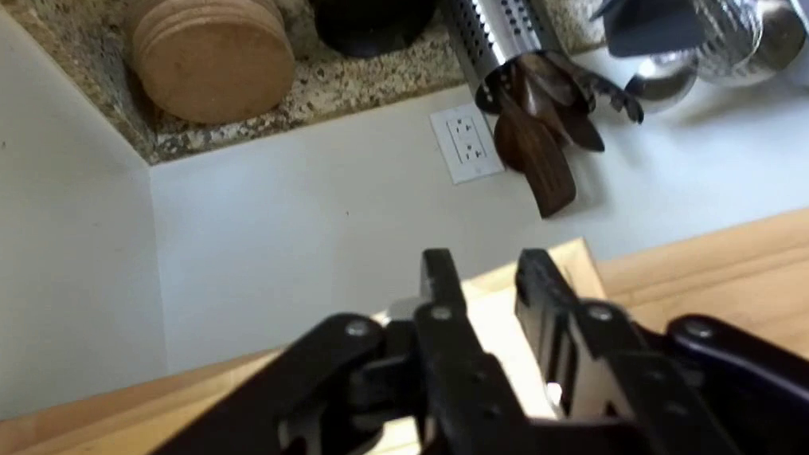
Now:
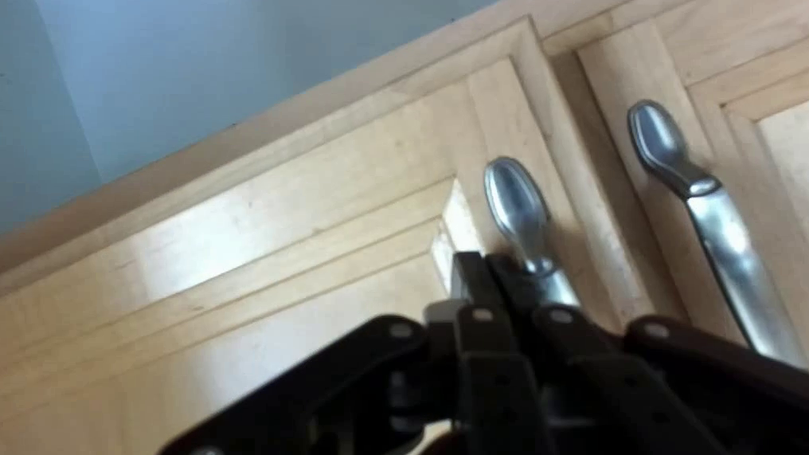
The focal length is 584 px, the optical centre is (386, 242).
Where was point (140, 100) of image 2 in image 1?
[219, 286]
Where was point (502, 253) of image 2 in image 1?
moved
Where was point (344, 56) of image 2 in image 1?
[395, 279]
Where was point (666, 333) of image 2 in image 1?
on the gripper
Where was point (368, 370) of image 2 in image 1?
on the gripper
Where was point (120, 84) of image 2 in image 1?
[206, 271]
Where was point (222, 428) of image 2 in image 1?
on the gripper
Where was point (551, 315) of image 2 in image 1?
on the gripper
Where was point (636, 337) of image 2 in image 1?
on the gripper
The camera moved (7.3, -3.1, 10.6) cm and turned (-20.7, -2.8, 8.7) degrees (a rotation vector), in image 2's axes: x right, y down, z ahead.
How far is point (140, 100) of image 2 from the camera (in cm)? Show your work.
Match in image 1: (219, 286)
Lens distortion: small
Without the rotation = (219, 286) rotated by (20.7, 2.8, -8.7) degrees = (237, 96)
Shift in x = 237 - 140 = 97 px
Pixels from centre = 237 - 386 = -149 px
Depth = (focal length * move right - pixels from centre * move ahead) / shift = (584 * 7.3 - (-149) * 10.6) / 97 = (4263.2 - (-1579.4)) / 97 = 5842.6 / 97 = 60.2 cm
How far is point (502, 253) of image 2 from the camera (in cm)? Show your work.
Match in image 1: it moved, so can't triangulate
Estimated depth ~ 17.5 cm
